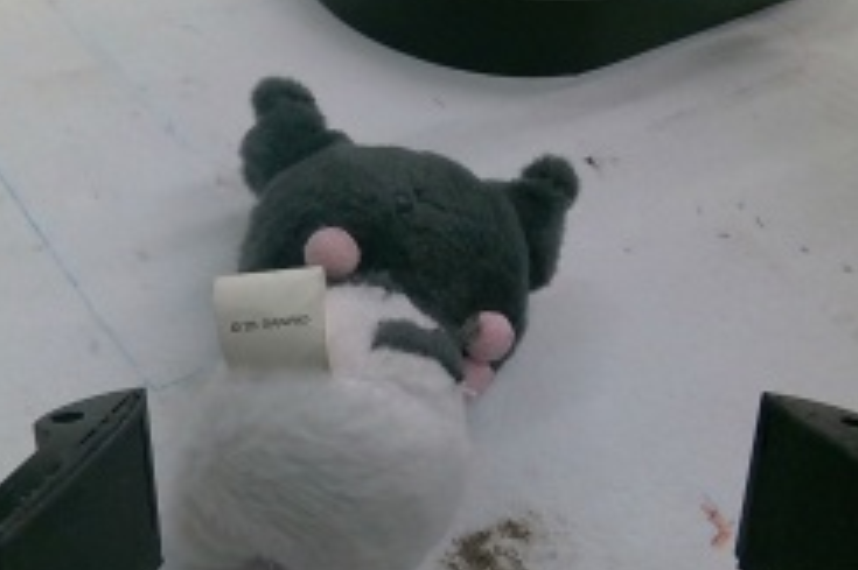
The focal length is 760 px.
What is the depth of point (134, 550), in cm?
9.4
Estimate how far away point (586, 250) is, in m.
0.232
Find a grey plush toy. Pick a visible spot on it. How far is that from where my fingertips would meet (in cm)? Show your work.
Where the fingertips would meet: at (439, 445), depth ≈ 11.4 cm
Grey plush toy: at (383, 211), depth ≈ 14.9 cm
Forward = object depth - fingertip depth = 14.9 - 11.4 = 3.5 cm
Right of the fingertips ≈ -0.8 cm
Down from the fingertips ≈ -4.4 cm
Distance = √(forward² + right² + down²) = √(3.5² + (-0.8)² + (-4.4)²) = 5.7 cm
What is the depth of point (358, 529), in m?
0.121
